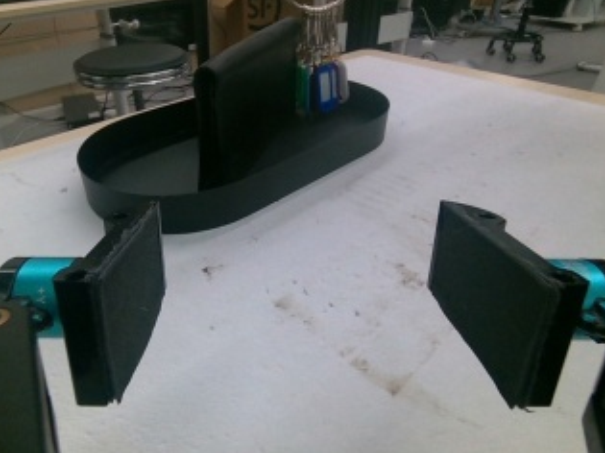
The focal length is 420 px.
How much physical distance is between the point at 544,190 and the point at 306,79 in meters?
0.231

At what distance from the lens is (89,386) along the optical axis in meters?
0.074

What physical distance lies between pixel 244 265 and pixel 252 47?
166 millimetres

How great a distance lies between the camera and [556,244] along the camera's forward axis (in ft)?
0.912

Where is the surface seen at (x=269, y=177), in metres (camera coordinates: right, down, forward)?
(-0.023, -0.034, 0.288)

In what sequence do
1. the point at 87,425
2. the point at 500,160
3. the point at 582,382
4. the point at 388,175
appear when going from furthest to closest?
the point at 500,160, the point at 388,175, the point at 582,382, the point at 87,425

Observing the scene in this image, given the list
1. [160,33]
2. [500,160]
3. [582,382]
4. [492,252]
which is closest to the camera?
[492,252]

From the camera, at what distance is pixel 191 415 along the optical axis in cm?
17.0

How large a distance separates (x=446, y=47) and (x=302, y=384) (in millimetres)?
3682

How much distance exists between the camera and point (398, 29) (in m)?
2.453

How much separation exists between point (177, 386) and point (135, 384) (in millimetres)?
19

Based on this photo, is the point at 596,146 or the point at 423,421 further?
the point at 596,146

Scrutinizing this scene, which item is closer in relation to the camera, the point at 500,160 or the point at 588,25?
the point at 500,160

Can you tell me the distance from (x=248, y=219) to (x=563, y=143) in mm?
311

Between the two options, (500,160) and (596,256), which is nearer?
(596,256)

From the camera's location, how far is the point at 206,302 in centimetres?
22.2

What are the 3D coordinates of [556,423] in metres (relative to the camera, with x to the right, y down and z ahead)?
(0.102, 0.080, 0.179)

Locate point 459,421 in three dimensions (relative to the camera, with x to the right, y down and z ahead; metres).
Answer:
(0.064, 0.080, 0.177)

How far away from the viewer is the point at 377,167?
355 millimetres

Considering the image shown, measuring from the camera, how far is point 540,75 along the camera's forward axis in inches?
108.61

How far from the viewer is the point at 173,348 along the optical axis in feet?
0.647

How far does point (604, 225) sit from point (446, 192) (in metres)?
0.100

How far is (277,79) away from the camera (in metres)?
0.366
